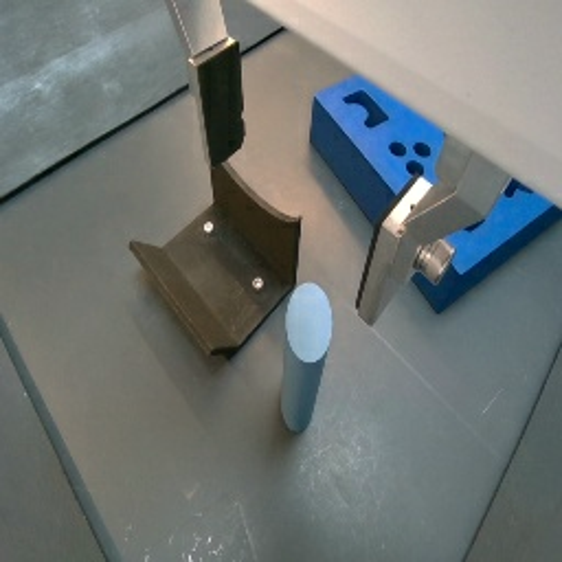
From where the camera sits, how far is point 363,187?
37.4 centimetres

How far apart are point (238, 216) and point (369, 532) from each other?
0.790ft

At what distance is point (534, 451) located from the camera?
26.1cm

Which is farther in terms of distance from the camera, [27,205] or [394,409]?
[27,205]

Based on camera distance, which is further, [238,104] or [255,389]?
[255,389]

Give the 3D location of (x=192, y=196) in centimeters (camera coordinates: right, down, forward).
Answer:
(-9.5, -7.3, 39.6)

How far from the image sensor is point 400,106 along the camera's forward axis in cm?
39.6

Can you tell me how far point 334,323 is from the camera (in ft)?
1.071

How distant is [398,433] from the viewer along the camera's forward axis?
0.283 meters

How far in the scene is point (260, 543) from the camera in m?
0.246

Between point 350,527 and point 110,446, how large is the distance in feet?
0.631

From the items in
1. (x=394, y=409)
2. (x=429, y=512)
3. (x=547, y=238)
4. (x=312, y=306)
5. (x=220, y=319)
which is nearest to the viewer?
(x=312, y=306)

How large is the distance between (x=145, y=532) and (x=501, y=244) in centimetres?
34.7

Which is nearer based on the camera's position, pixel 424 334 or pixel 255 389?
pixel 255 389

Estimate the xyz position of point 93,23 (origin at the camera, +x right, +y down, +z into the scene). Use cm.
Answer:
(-30.3, -32.4, 56.7)

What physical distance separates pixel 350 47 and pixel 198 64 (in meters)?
0.078

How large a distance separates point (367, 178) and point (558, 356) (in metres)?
0.214

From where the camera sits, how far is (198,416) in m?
0.286

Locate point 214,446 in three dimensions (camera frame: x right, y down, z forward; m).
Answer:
(-0.049, 0.100, 0.275)

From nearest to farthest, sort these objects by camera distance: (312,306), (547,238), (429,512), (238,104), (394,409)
(238,104)
(312,306)
(429,512)
(394,409)
(547,238)

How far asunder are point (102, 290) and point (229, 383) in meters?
0.149

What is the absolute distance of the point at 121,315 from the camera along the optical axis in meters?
0.326

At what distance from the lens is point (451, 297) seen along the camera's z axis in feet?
1.059
